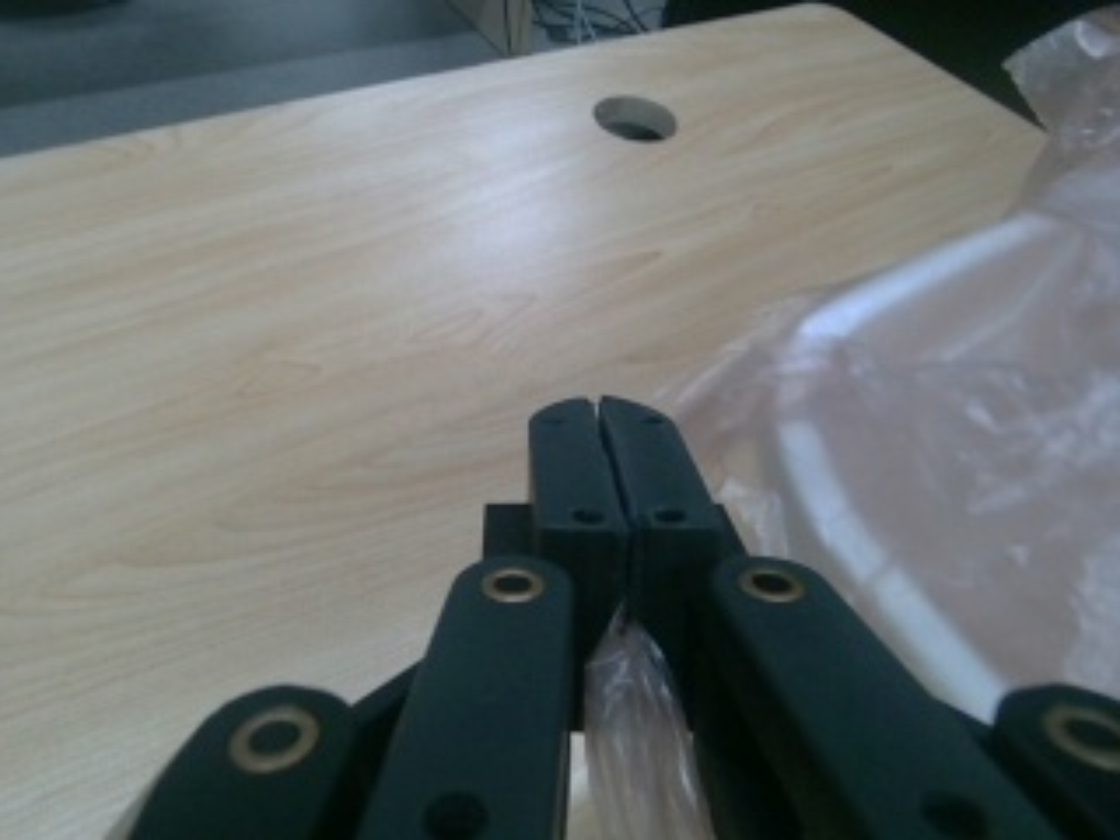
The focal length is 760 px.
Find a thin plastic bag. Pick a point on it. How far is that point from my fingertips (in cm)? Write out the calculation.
Where the fingertips would meet: at (586, 463), depth: about 11.2 cm
Thin plastic bag: at (642, 754), depth: about 7.8 cm
Ahead = object depth - fingertip depth = 7.8 - 11.2 = -3.4 cm
Right of the fingertips: about 0.3 cm
Down from the fingertips: about 2.8 cm
Total distance = sqrt(ahead^2 + right^2 + down^2) = sqrt((-3.4)^2 + 0.3^2 + 2.8^2) = 4.4 cm
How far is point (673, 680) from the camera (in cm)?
8.0
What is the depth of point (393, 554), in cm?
24.9
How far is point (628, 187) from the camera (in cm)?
39.3
